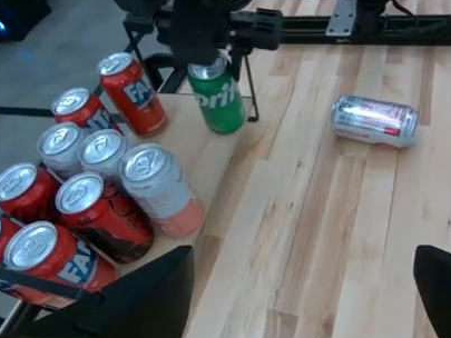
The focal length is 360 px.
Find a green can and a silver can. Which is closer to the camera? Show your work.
Green can: pixel (215, 86), depth ≈ 50.2 cm
Silver can: pixel (61, 139), depth ≈ 44.3 cm
Compare the depths: 44.3 < 50.2
Closer: silver can
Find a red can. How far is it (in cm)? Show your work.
Pixel: (128, 89)
Opposite edges: (114, 104), (149, 84)
Apparent size = √((149 - 114)² + (104 - 84)²) = 40 px
Actual size ≈ 6.0 cm
Distance = focal length × actual size / apparent size = 360 × 6.0 / 40 = 54.0 cm
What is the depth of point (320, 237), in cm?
49.9
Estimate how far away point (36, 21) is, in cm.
279.5
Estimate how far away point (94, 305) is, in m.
0.068
